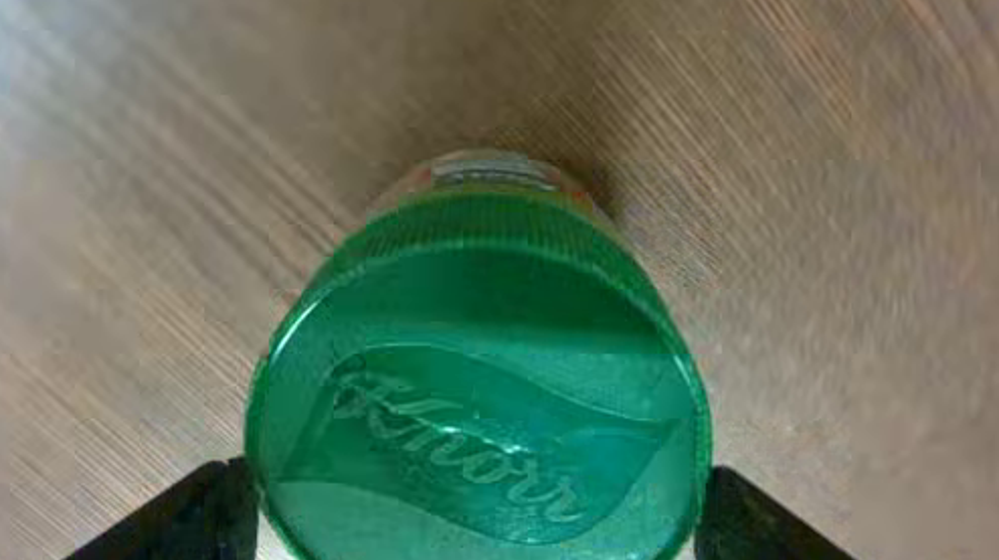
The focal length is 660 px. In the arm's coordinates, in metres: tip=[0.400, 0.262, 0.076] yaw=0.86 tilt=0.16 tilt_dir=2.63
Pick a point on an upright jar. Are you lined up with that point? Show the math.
Upright jar: pixel (480, 437)
Going straight down, the gripper lands at: (455, 503)
Gap right in the image ≈ 0.004 m
Gap up in the image ≈ 0.012 m
Image right, in the arm's axes = (cos(yaw), sin(yaw)) = (cos(0.86), sin(0.86)) = (0.652, 0.758)
Image up, in the arm's axes = (-sin(yaw), cos(yaw)) = (-0.758, 0.652)
Move = gap right · image right + gap up · image up = 0.004 · (0.652, 0.758) + 0.012 · (-0.758, 0.652) = (-0.006, 0.011) m
Goal = tip + move = (0.400, 0.262) + (-0.006, 0.011) = (0.394, 0.273) m
Distance to move = √((-0.006)² + 0.011²) = 0.013 m
Lined up (within 0.02 m)? 0.013 < 0.02, so yes
